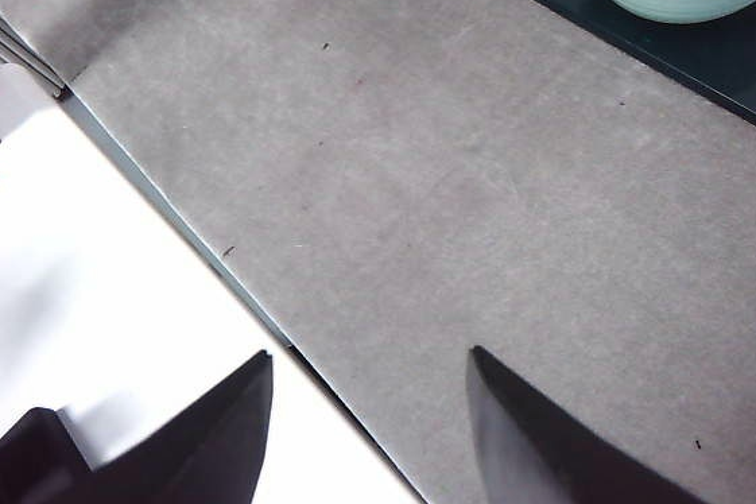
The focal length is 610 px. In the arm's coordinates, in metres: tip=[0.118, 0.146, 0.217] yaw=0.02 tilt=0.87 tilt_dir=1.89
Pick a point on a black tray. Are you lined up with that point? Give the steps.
Black tray: pixel (731, 57)
Spot straight below the gripper: (501, 456)
Error right in the picture ≈ 0.142 m
Error up in the picture ≈ 0.201 m
Picture right, in the arm's axes = (cos(yaw), sin(yaw)) = (cos(0.02), sin(0.02)) = (1.000, 0.020)
Picture up, in the arm's axes = (-sin(yaw), cos(yaw)) = (-0.020, 1.000)
Move = error right * picture right + error up * picture up = 0.142 * (1.000, 0.020) + 0.201 * (-0.020, 1.000) = (0.138, 0.204) m
Target = tip + move = (0.118, 0.146) + (0.138, 0.204) = (0.256, 0.350) m
Distance to move = sqrt(0.138^2 + 0.204^2) = 0.246 m
Lined up (within 0.02 m)? 0.246 >= 0.02, so no
